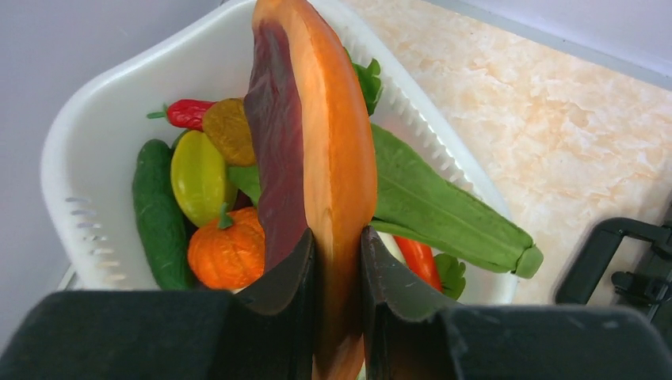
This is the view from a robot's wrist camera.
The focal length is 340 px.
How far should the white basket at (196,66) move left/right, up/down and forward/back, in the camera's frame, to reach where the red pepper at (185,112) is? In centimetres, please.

1.5 centimeters left; 4.0 centimeters down; 1.1 centimeters forward

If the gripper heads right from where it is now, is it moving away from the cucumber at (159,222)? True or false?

true

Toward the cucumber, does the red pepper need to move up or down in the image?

down

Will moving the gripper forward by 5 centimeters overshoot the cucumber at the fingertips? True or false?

false

